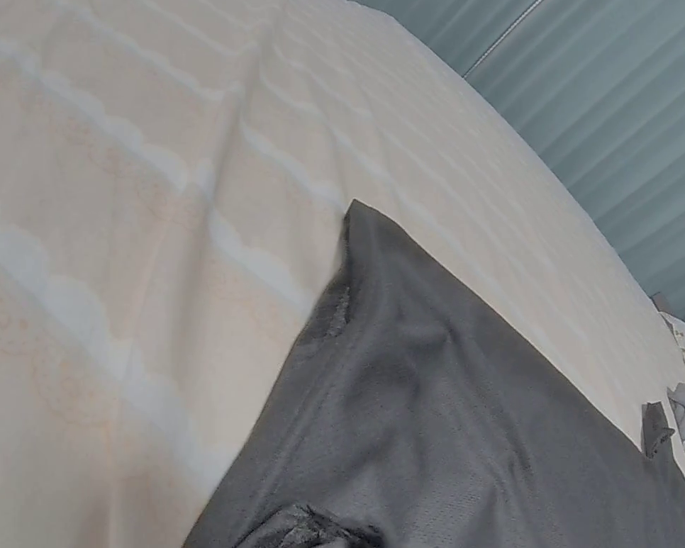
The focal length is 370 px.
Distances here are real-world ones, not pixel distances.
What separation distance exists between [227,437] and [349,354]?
0.056 m

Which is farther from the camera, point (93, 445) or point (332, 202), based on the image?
point (332, 202)

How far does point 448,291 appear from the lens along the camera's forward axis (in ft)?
0.692

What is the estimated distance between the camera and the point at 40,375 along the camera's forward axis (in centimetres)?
8.4

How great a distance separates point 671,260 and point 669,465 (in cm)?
150.2

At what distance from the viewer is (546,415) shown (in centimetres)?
20.3

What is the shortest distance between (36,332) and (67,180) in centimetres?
6.8

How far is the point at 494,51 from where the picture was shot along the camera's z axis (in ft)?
4.059

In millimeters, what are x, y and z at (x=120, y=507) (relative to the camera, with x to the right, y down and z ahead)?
(-60, 57, 75)

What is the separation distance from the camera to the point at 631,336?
54.2cm

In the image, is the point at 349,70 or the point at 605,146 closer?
the point at 349,70

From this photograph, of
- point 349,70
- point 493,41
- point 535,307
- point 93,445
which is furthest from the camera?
point 493,41

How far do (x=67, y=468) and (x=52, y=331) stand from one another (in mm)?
41

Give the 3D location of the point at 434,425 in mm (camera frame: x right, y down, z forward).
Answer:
(40, 65, 147)

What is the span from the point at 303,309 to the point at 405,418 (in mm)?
62

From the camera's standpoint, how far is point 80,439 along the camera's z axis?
0.264ft

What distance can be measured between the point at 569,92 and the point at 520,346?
142.2 cm

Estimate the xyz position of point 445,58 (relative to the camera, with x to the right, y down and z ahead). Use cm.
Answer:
(36.8, -83.1, 131.1)

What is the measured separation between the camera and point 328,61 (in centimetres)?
39.4

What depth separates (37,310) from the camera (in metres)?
0.094

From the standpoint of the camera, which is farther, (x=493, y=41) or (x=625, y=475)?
(x=493, y=41)

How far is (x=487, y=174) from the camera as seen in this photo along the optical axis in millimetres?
473

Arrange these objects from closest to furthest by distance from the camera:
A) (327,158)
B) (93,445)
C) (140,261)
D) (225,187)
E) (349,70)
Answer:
1. (93,445)
2. (140,261)
3. (225,187)
4. (327,158)
5. (349,70)
